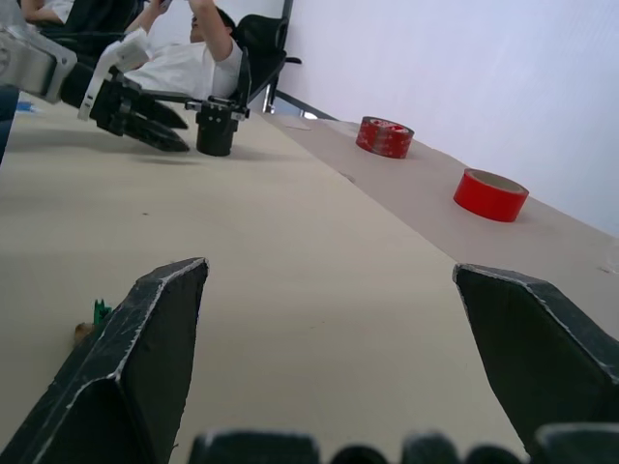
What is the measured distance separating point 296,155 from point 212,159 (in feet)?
0.49

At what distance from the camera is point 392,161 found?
67.5 cm

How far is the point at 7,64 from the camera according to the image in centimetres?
37.9

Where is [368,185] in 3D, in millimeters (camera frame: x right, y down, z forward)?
(80, -70, 527)

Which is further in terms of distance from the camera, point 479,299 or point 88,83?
point 88,83

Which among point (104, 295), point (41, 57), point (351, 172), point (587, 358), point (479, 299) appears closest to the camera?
point (587, 358)

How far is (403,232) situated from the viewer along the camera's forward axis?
1.359 ft

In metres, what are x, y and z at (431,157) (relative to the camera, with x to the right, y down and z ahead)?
(0.252, -0.163, 0.783)

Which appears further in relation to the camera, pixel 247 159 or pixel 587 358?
pixel 247 159

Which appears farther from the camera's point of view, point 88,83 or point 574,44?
point 574,44

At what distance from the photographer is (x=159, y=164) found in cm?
41.5

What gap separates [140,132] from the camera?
0.43 m

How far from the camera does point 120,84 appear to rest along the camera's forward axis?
41.6 centimetres

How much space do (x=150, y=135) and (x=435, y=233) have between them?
349 mm

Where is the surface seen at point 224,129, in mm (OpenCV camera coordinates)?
(-107, -133, 472)

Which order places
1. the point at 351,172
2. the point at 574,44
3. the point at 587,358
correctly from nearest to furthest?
the point at 587,358 < the point at 351,172 < the point at 574,44

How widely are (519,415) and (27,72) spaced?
0.51 metres

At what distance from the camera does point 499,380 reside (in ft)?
0.28

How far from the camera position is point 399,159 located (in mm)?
710

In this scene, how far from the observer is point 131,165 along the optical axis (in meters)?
0.40

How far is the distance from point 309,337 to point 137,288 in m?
0.17

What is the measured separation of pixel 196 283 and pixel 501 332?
7.2 centimetres

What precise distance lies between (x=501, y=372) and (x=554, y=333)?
0.02 meters
